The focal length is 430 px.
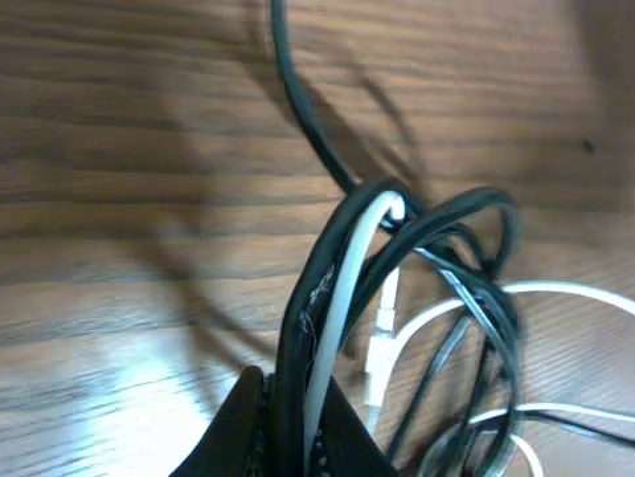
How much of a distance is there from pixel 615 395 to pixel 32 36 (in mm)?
332

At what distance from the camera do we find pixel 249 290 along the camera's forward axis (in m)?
0.144

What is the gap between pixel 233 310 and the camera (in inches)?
5.59

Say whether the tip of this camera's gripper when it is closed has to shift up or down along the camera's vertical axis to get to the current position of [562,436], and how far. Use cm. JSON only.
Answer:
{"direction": "down", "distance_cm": 7.5}

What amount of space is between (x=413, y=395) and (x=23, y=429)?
0.135 metres

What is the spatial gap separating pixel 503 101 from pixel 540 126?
0.028 metres

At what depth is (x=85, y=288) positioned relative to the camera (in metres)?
0.119

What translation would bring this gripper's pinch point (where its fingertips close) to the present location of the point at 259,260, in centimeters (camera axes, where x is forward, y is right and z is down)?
(5.0, -1.2, -2.6)

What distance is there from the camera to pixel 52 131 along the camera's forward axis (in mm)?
111

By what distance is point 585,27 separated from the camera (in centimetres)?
21.7

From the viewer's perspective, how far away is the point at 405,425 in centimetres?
17.4

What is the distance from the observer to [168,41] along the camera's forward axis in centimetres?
12.4

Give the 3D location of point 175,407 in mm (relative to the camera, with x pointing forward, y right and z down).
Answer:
(136, -46, 55)

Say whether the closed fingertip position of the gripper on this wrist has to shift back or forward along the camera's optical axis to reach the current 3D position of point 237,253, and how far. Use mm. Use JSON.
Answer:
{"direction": "forward", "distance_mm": 46}

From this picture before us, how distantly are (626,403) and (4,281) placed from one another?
12.98 inches

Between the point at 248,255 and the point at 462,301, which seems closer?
the point at 248,255

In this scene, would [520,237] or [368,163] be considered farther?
[520,237]

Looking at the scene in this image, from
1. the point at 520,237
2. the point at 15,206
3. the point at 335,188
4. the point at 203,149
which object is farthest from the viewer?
the point at 520,237

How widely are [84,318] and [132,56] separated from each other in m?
0.077

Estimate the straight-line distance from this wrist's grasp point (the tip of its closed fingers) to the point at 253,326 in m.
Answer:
0.053

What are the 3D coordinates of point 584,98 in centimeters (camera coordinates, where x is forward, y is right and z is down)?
(22.2, 13.2, -6.9)

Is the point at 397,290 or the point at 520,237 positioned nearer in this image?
the point at 397,290

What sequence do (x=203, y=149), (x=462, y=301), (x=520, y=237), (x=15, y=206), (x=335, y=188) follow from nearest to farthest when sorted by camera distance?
(x=15, y=206) → (x=203, y=149) → (x=335, y=188) → (x=462, y=301) → (x=520, y=237)

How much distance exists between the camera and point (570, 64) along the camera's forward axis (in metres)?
0.214

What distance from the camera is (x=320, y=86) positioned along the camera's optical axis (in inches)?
5.89

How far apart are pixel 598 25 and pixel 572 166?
2.77 inches

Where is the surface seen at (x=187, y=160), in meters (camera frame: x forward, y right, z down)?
(0.130, -0.040, -0.024)
